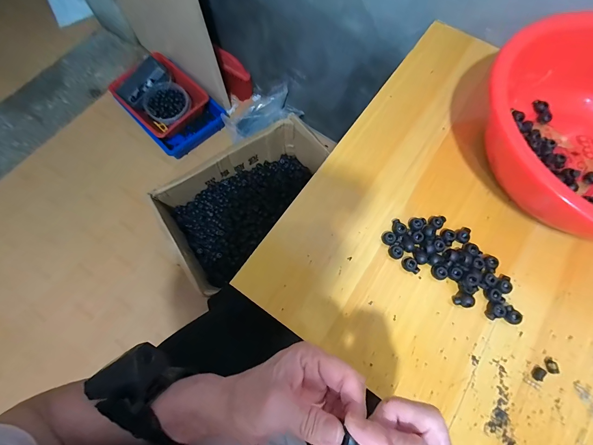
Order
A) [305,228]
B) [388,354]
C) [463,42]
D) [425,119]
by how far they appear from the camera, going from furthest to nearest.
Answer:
[463,42], [425,119], [305,228], [388,354]

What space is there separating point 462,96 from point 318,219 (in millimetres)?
333

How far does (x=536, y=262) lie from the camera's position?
376mm

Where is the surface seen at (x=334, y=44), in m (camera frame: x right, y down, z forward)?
(0.091, -0.430, 0.692)

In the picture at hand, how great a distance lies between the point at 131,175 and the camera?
0.908 m

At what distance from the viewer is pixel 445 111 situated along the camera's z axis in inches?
18.20

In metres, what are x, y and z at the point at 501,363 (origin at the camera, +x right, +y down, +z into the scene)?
(0.241, 0.165, 0.336)

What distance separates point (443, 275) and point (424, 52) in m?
0.396

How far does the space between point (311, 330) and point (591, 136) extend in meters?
0.508

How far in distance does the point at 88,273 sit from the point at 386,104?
105.2 cm

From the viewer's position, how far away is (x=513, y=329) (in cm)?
34.9

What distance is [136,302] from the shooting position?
1.053 metres

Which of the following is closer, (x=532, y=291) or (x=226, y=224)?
(x=532, y=291)

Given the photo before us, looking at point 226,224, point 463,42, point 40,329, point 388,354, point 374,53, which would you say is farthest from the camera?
point 40,329

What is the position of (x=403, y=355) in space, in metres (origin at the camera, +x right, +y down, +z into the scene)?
(0.127, 0.158, 0.339)

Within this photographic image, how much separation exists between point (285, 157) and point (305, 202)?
57.1 cm

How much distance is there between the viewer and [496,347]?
0.342m

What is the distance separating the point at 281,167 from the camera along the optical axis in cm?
92.1

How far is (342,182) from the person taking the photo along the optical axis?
1.358 ft

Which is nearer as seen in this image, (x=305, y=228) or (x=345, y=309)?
(x=345, y=309)

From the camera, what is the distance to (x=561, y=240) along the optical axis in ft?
1.253

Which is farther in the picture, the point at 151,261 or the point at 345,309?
the point at 151,261

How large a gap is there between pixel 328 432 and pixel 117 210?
942 mm
